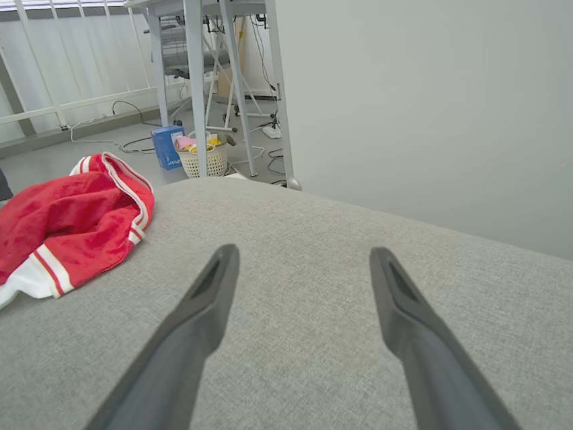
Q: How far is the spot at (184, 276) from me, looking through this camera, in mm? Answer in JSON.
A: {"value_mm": 282}
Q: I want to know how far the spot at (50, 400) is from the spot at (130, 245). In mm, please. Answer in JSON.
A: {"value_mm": 153}
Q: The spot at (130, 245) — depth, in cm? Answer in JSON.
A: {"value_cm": 32.1}
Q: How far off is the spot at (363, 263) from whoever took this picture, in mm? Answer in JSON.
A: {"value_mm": 270}
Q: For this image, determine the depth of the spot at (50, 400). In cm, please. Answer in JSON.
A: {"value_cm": 19.3}
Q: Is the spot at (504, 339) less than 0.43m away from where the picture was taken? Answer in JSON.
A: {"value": true}
